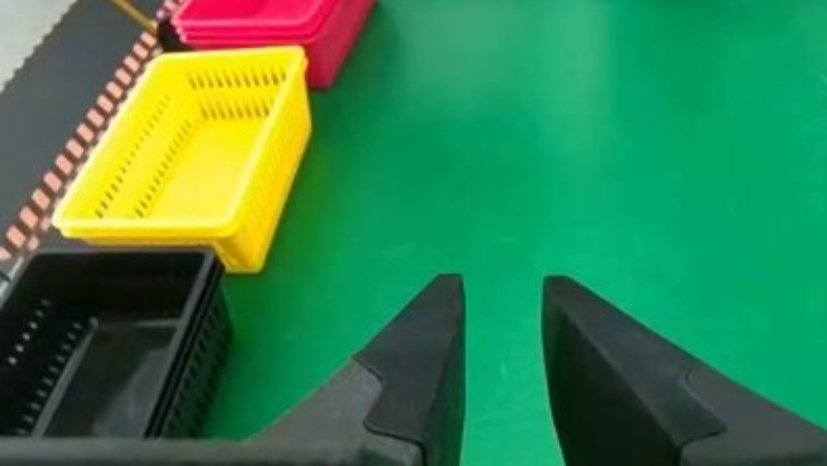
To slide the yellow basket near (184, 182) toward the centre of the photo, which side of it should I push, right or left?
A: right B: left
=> B
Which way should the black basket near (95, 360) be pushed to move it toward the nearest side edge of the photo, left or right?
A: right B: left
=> B
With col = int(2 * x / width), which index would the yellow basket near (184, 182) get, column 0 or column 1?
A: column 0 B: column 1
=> A
